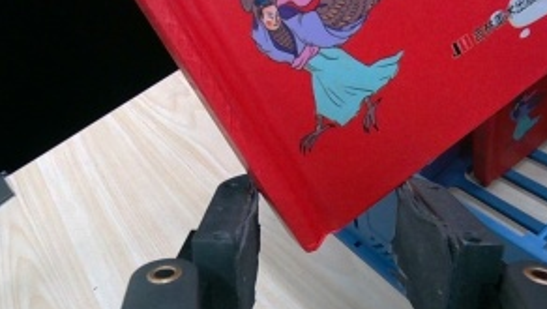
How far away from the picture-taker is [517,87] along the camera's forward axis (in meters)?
0.110

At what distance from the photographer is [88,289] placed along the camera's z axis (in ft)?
0.894

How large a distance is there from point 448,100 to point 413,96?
0.011m

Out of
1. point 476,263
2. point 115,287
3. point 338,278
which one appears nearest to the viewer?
point 476,263

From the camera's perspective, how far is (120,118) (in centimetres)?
40.3

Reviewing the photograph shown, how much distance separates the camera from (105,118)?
1.344 feet

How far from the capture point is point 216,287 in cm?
7.1

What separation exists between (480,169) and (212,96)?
0.679ft

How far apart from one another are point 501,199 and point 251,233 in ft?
0.681

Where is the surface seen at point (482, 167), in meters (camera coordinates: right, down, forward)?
(0.123, 0.008, 0.233)

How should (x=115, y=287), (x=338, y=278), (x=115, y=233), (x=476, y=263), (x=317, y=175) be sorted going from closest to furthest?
(x=476, y=263), (x=317, y=175), (x=338, y=278), (x=115, y=287), (x=115, y=233)

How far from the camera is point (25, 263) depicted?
30.4 centimetres

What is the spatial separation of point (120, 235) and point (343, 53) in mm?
257

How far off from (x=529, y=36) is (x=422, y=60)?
3.6 cm

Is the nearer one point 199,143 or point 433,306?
point 433,306

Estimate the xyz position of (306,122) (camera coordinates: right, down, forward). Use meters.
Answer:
(0.007, -0.007, 0.089)

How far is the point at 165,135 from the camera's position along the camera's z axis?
366mm

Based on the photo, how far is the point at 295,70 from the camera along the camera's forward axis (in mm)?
86

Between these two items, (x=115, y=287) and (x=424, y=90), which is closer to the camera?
(x=424, y=90)

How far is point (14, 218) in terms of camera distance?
343 millimetres

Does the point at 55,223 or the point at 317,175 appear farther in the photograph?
the point at 55,223

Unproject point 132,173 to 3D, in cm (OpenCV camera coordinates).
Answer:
(-11.7, 1.6, 34.2)

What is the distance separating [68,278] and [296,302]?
0.542ft
